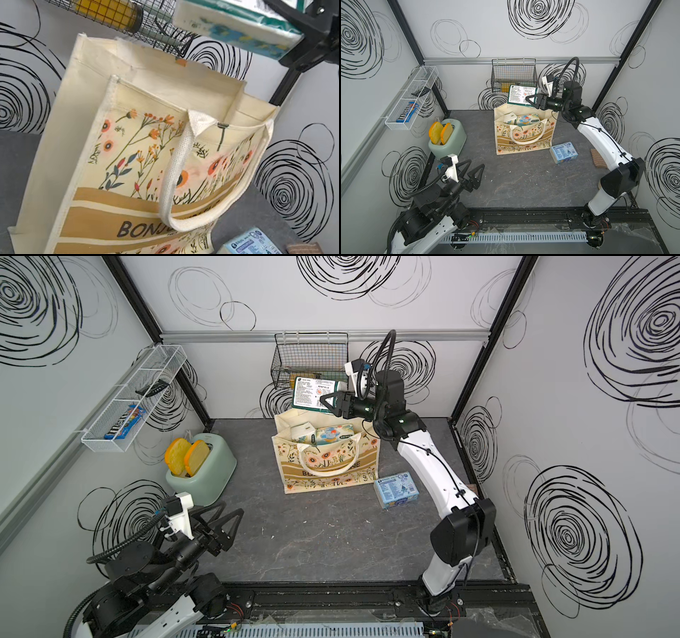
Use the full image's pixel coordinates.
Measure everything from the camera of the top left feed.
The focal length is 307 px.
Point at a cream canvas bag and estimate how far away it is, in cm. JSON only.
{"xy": [131, 192], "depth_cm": 36.0}
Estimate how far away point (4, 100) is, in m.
0.655
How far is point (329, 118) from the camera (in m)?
0.902
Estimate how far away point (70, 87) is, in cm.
35.3
